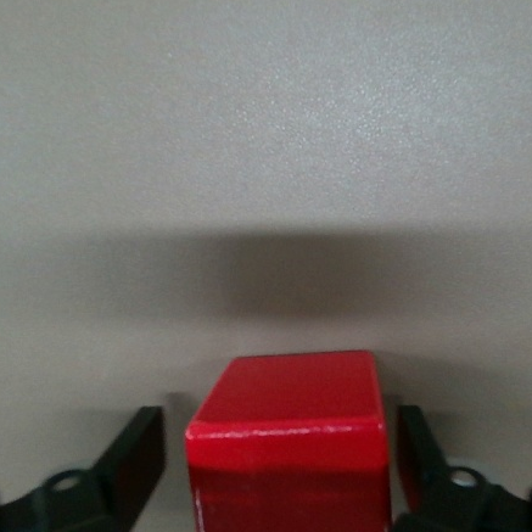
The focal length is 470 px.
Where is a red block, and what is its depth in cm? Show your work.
Pixel: (287, 453)
Opposite edges: (187, 446), (386, 441)
Apparent size = sqrt((386 - 187)^2 + (446 - 441)^2) = 199 px
Real size ≈ 4.6 cm
Distance = focal length * real size / apparent size = 470 * 4.6 / 199 = 10.9 cm
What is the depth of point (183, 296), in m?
0.156
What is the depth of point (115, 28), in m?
0.149
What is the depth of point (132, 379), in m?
0.160
